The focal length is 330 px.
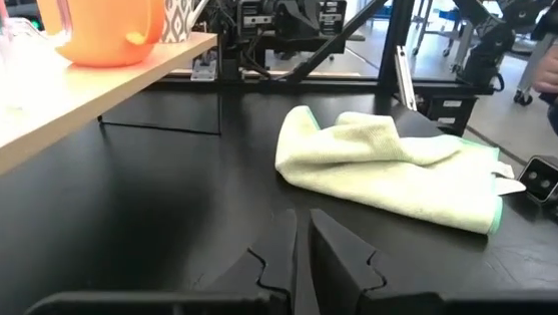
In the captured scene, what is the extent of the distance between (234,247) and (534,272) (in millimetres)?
278

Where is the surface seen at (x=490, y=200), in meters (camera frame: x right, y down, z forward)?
(0.223, 0.045, 0.343)

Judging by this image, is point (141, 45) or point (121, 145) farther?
point (121, 145)

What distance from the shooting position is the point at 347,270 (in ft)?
0.22

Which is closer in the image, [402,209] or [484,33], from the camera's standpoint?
[402,209]

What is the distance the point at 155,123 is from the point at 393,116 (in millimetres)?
427

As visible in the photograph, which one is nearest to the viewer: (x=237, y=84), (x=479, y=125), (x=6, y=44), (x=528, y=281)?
(x=6, y=44)

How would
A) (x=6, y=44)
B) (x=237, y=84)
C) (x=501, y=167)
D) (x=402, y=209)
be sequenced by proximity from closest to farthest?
(x=6, y=44), (x=402, y=209), (x=501, y=167), (x=237, y=84)

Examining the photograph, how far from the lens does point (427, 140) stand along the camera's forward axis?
46.5cm

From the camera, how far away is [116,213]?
12.99 inches

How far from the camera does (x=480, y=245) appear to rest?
32.4 centimetres

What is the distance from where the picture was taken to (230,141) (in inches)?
19.20

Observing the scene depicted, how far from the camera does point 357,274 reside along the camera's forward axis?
6.4 centimetres

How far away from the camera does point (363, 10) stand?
686 mm

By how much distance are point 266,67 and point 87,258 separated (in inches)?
24.77

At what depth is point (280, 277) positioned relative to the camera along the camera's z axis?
6.2cm

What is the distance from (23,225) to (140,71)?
0.19 m

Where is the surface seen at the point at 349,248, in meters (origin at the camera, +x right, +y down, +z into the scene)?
(0.016, 0.021, 0.076)

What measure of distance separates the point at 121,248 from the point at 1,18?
204 millimetres

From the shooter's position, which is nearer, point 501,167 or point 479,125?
point 501,167

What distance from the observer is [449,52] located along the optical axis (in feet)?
12.38

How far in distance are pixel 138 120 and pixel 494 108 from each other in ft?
10.85

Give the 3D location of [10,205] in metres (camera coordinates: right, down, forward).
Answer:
(-0.281, 0.050, 0.328)
